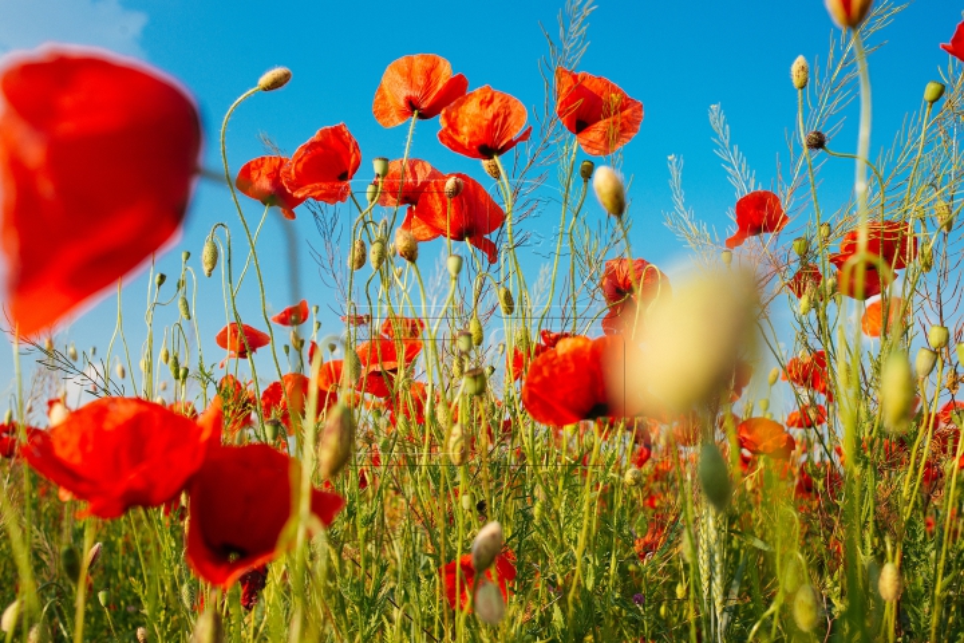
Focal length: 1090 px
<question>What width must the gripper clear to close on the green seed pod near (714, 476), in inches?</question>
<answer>Approx. 0.3 inches</answer>
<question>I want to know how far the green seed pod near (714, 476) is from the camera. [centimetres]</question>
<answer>Approx. 31.0 centimetres</answer>
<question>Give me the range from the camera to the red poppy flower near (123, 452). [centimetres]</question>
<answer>Approx. 34.8 centimetres</answer>
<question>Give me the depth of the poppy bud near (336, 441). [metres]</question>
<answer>Approx. 0.310 metres</answer>
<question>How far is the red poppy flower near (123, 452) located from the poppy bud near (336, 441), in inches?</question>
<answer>Approx. 3.2 inches</answer>
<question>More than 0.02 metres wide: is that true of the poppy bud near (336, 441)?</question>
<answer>No</answer>
